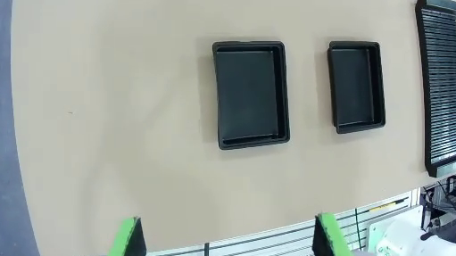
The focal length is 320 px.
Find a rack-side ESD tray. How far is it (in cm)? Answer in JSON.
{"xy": [355, 86], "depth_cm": 66.9}
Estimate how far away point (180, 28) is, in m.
0.56
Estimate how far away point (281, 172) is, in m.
0.63
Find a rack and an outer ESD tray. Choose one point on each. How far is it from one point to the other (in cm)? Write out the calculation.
Rack: pixel (443, 84), depth: about 73.1 cm
Outer ESD tray: pixel (252, 94), depth: about 60.3 cm
Difference across the image: about 54.2 cm
Depth difference = 73.1 - 60.3 = 12.8 cm
Distance = sqrt(difference across the image^2 + depth difference^2) = sqrt(54.2^2 + 12.8^2) = 55.7 cm
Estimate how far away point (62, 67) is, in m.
0.50
